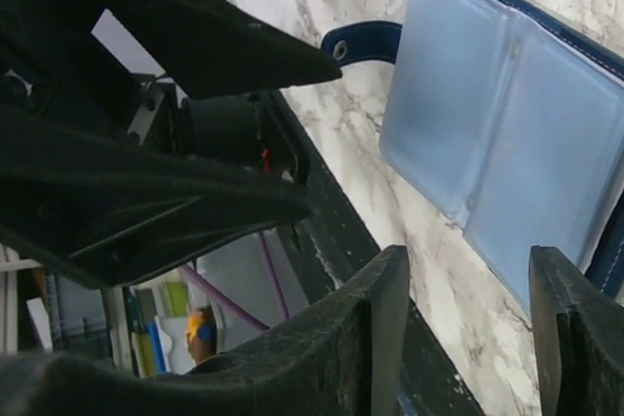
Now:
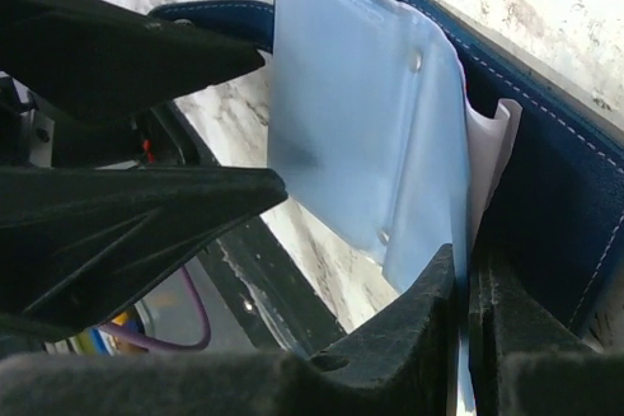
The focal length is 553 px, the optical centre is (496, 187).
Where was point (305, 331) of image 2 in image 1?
hidden
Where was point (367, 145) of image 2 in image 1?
[473, 139]
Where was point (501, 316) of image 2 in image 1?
on the gripper
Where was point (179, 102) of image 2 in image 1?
[301, 117]
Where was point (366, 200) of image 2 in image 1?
[464, 186]
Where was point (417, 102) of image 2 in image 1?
[522, 100]
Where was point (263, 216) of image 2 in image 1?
[362, 214]
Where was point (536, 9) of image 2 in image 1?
out of view
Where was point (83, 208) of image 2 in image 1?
moved
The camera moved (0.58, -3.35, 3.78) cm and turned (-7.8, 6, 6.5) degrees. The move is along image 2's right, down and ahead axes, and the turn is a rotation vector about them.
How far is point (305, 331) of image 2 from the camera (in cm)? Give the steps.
Match in image 1: hidden, so can't triangulate
Estimated depth ≈ 30.2 cm
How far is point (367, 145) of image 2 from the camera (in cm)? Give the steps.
Match in image 1: (473, 139)
Lens distortion: small
Without the rotation = (473, 139) rotated by (7.8, -6, -6.5) degrees = (404, 67)
Disparity in y = 67 - 145 = -78 px
Pixels from centre = 67 - 187 = -120 px
Depth = (focal length × move down - pixels from centre × move ahead) / disparity = (553 × (-3.35) - (-120) × 3.78) / (-78) = (-1852.55 - (-453.6)) / (-78) = -1398.95 / (-78) = 17.9 cm
